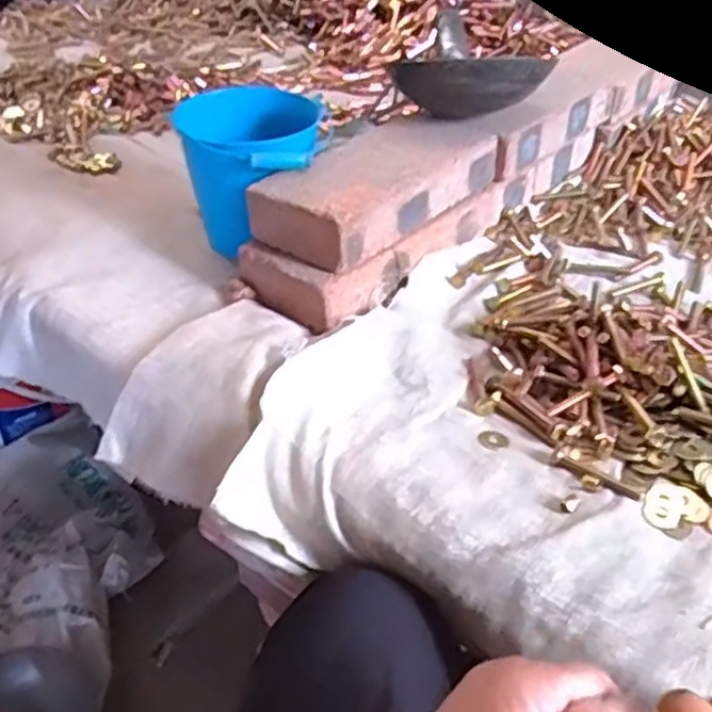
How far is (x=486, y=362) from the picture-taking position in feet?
1.992

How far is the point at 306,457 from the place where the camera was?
527 mm

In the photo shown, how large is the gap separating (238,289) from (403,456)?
23.5cm

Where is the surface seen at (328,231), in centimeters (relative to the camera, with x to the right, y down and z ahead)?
(-2.2, -10.1, 60.0)

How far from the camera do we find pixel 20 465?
41.30 inches

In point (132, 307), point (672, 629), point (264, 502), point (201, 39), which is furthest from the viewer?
point (201, 39)

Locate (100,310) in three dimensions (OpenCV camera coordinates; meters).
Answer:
(-0.224, -0.040, 0.649)

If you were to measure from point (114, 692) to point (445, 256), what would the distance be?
2.273 feet

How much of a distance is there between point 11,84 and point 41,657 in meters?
0.752

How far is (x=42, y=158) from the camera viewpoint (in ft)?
2.881

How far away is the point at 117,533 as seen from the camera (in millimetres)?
1047

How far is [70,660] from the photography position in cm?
85.9

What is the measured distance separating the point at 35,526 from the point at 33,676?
0.940 feet

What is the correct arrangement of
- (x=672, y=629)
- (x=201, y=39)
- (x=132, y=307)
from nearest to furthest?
(x=672, y=629)
(x=132, y=307)
(x=201, y=39)

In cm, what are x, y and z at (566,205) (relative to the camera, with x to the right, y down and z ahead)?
(22.6, -16.2, 79.3)

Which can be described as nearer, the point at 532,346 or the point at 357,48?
the point at 532,346

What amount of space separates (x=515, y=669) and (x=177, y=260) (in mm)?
526

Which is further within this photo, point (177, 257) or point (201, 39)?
point (201, 39)

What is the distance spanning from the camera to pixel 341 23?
1191mm

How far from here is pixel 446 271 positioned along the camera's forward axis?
68.8 cm

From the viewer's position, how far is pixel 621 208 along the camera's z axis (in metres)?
0.790

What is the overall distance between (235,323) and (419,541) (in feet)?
0.789

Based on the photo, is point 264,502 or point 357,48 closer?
point 264,502
